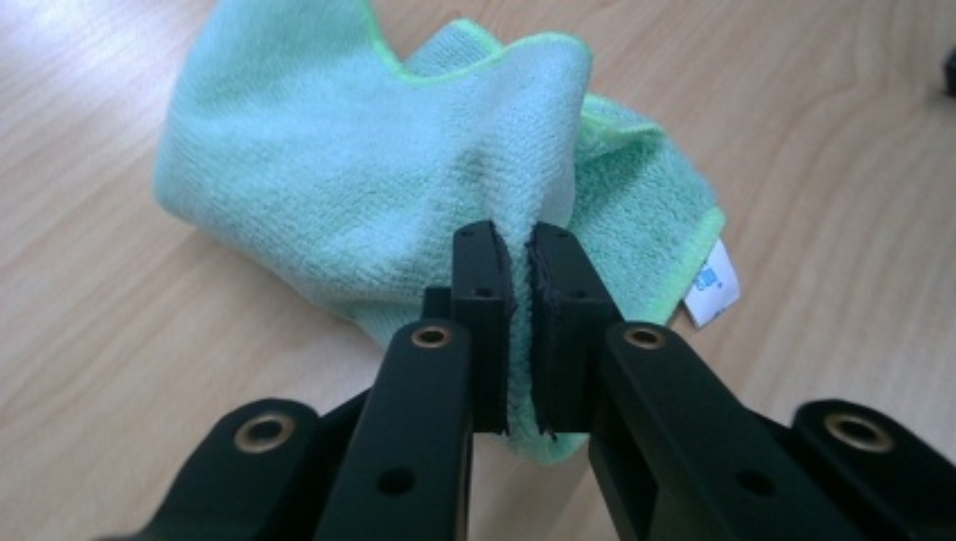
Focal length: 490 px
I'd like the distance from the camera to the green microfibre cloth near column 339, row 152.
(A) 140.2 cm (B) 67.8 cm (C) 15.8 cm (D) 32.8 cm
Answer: (C)
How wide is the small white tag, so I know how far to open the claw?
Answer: 1.4 cm
